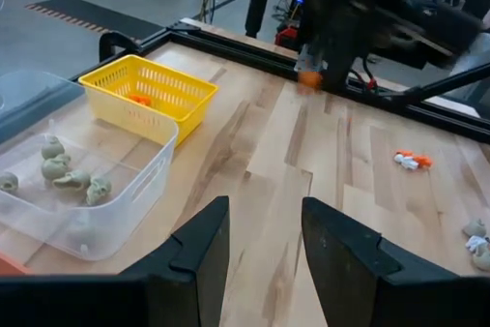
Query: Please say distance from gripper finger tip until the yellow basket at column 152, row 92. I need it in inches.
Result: About 16 in.
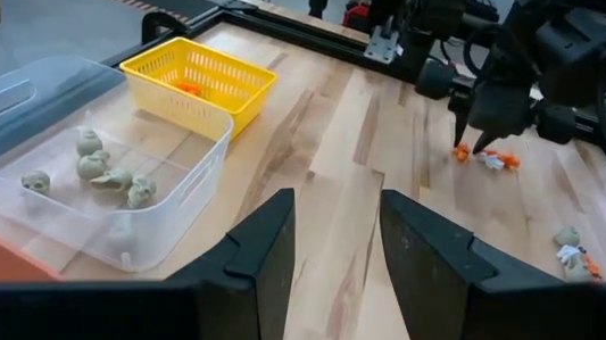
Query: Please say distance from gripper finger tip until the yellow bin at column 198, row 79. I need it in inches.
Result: About 17 in.
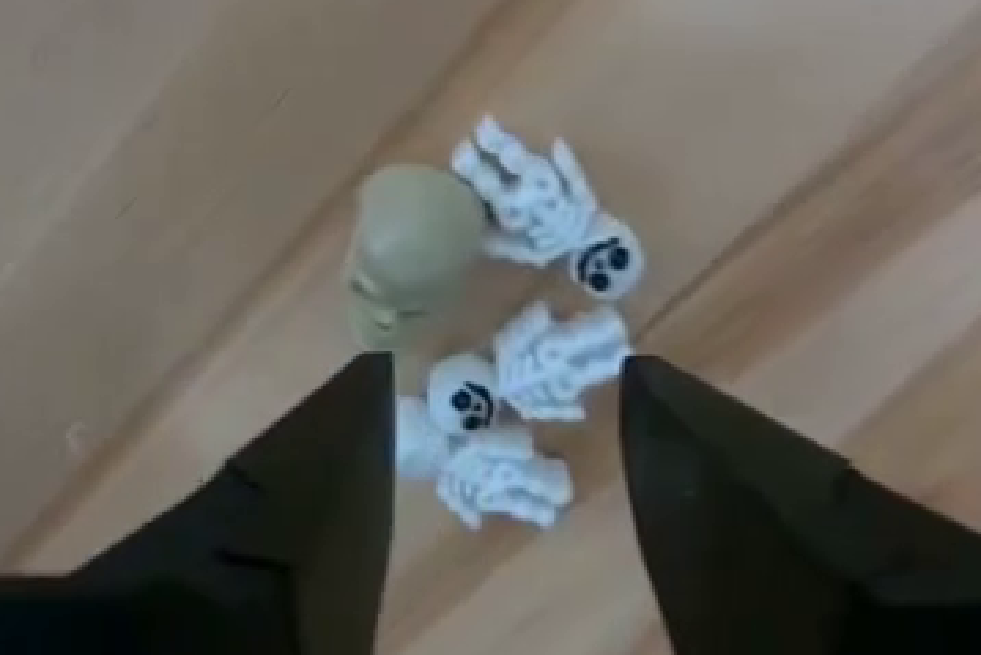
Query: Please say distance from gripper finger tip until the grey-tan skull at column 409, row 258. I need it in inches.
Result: About 1 in.
